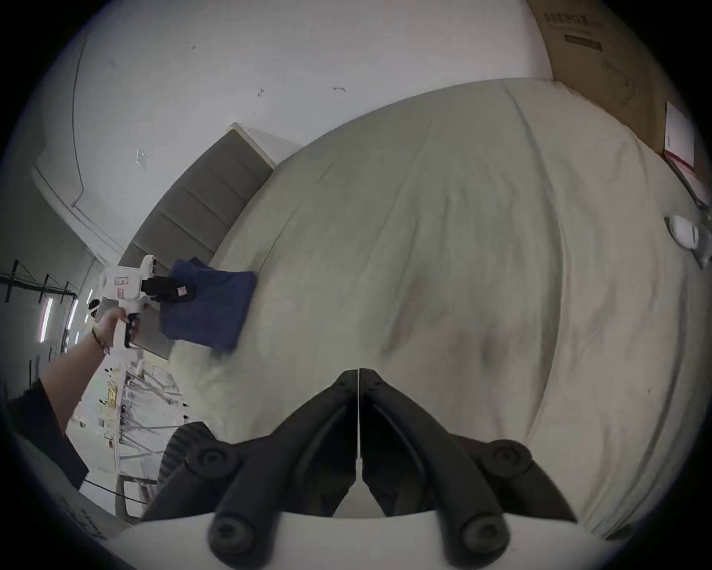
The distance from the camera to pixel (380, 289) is 23.5 centimeters.
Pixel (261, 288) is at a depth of 37.7 centimeters.
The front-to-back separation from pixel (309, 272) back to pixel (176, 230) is 31.3 centimeters.
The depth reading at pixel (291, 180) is 65.9 centimeters.
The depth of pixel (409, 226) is 25.8 centimeters.
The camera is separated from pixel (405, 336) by 19.3 centimeters.
